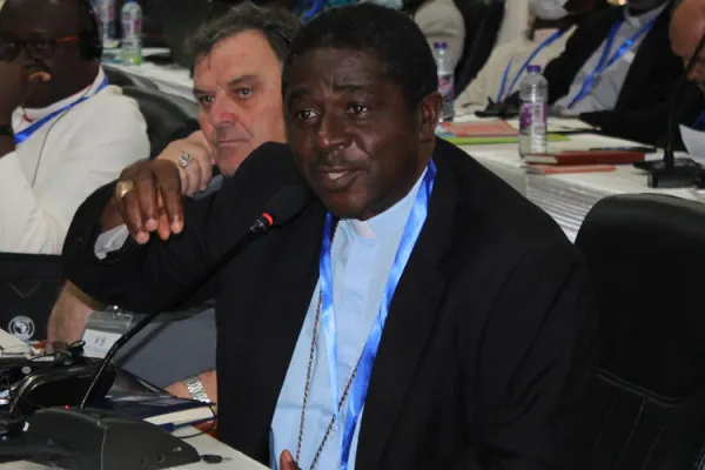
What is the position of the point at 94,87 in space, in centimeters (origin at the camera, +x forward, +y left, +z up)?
(646, 72, 41)

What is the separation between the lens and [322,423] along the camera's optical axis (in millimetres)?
3168

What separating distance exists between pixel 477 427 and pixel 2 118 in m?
3.26

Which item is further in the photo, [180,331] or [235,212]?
[180,331]

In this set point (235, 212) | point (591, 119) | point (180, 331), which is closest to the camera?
point (235, 212)

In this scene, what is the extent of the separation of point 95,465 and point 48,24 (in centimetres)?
383

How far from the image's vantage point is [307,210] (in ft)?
11.2

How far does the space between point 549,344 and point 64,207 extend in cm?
320

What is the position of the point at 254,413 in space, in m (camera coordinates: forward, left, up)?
(3.24, 0.14, -0.25)

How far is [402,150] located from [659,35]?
5.22 meters

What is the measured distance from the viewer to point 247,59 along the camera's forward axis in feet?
14.6

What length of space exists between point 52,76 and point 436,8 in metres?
5.23

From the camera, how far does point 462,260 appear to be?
3.03 metres

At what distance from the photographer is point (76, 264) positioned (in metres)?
3.74

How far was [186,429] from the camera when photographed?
9.97 feet

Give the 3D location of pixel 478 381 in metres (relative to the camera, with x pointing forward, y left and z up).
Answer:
(2.97, -0.16, -0.19)

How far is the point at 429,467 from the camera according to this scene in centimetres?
299

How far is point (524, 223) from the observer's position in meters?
3.02

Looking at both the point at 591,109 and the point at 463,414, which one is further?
the point at 591,109

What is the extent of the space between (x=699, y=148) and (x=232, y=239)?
2.31 m

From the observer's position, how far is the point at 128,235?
369 cm

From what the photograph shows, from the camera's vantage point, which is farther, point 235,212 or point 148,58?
point 148,58

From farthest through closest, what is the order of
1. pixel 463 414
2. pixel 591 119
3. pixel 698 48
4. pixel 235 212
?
1. pixel 591 119
2. pixel 698 48
3. pixel 235 212
4. pixel 463 414
